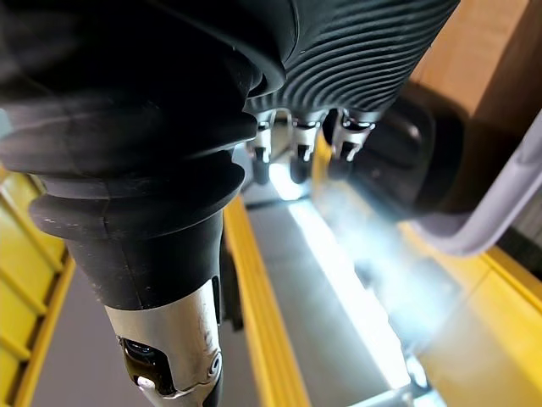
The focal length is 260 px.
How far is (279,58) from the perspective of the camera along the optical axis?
0.06 m

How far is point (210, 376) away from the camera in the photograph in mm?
102

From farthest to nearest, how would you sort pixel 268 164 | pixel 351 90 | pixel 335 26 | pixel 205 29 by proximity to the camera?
pixel 268 164, pixel 351 90, pixel 335 26, pixel 205 29

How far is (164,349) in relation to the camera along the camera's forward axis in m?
0.08

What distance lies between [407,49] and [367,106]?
0.105 feet

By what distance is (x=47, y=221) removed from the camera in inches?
2.17

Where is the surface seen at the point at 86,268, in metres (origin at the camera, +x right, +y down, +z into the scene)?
(-0.045, 0.014, 0.065)

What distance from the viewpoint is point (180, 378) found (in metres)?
0.09

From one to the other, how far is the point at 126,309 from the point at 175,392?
0.04 m

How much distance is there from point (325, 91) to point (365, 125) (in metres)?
0.06

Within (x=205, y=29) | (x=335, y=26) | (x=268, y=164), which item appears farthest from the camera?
(x=268, y=164)

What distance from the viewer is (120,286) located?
0.221 ft

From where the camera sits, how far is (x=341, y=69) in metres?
0.08

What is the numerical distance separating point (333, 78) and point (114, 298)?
0.10m

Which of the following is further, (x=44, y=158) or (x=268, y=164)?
(x=268, y=164)

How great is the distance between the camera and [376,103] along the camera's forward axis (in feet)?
0.36

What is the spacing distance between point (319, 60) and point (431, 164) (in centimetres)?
25.4

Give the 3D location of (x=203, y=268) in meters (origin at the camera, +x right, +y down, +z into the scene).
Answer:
(-0.018, 0.016, 0.076)

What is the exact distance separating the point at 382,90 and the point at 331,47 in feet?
0.13

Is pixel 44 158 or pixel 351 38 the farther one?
pixel 351 38

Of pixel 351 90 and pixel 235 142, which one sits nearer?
pixel 235 142

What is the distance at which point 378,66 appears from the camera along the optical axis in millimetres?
85

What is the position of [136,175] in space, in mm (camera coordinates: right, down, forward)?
(-25, -7, 50)
